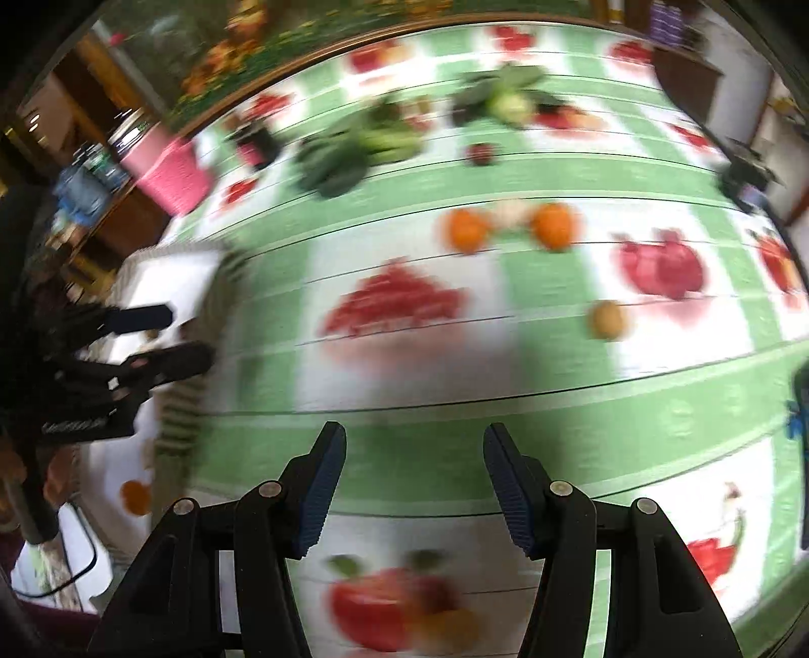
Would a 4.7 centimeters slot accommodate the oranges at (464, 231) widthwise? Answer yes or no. Yes.
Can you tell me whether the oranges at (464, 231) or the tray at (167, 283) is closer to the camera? The oranges sits closer.
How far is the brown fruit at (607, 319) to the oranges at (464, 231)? ~9.7 centimeters
